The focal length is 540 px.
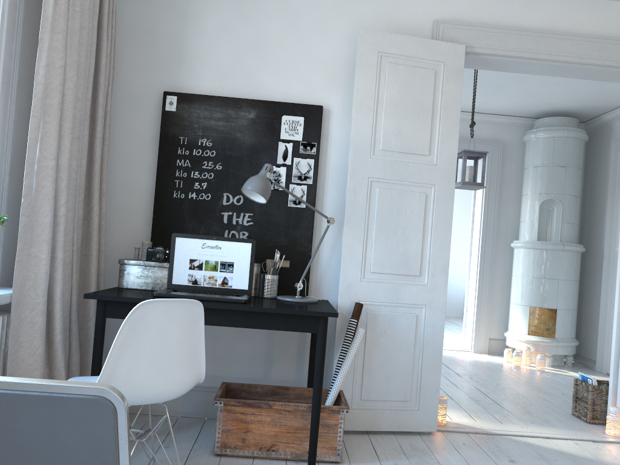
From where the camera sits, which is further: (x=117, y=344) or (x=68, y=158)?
(x=68, y=158)

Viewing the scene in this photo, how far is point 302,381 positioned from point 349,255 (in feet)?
2.69

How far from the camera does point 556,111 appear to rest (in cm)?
598

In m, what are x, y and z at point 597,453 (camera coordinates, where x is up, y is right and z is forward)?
(-1.22, 1.67, 3.11)

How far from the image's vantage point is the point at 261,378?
3.23 meters

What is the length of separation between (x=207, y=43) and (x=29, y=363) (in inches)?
80.4

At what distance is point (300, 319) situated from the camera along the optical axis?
2523 mm

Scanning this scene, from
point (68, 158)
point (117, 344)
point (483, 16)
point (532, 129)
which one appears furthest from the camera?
point (532, 129)

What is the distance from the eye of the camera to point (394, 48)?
315 cm

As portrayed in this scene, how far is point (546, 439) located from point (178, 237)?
8.26 ft

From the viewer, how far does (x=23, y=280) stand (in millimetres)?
2348

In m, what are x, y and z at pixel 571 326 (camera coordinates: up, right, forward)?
(-0.91, 2.84, 5.82)

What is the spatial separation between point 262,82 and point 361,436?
217 centimetres

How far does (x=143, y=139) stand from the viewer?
3.22 m

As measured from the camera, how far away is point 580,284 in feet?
20.7

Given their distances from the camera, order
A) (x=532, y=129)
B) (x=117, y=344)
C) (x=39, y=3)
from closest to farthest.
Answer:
(x=117, y=344) < (x=39, y=3) < (x=532, y=129)

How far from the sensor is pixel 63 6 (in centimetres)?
242

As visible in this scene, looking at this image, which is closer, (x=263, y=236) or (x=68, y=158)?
(x=68, y=158)

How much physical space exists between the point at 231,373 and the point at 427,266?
1.34 metres

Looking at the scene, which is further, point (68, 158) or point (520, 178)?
point (520, 178)

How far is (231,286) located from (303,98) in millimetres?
1240

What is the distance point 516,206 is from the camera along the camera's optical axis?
6.40 metres

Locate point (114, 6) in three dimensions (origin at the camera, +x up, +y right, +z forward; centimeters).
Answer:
(135, -113, 309)
